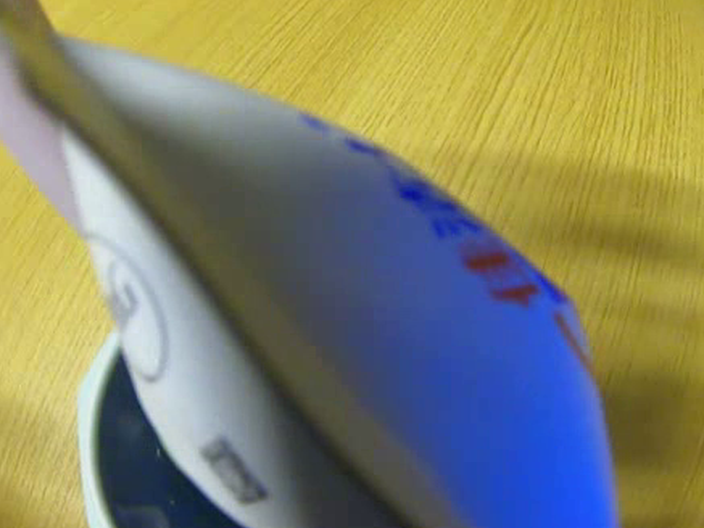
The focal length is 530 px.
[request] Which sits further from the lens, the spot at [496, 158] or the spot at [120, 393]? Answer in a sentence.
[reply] In terms of distance to the camera, between the spot at [120, 393] and the spot at [496, 158] the larger belongs to the spot at [496, 158].
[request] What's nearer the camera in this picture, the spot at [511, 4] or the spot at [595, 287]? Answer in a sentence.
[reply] In the depth comparison of the spot at [511, 4] and the spot at [595, 287], the closer one is the spot at [595, 287].
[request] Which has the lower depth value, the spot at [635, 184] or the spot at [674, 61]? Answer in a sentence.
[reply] Of the spot at [635, 184] and the spot at [674, 61], the camera is closer to the spot at [635, 184].
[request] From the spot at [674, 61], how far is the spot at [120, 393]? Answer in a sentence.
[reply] The straight-line distance between the spot at [674, 61] and the spot at [120, 393] is 337 mm.
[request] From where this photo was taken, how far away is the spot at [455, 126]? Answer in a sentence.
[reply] Along the camera's viewing axis, the spot at [455, 126] is 225 mm out.
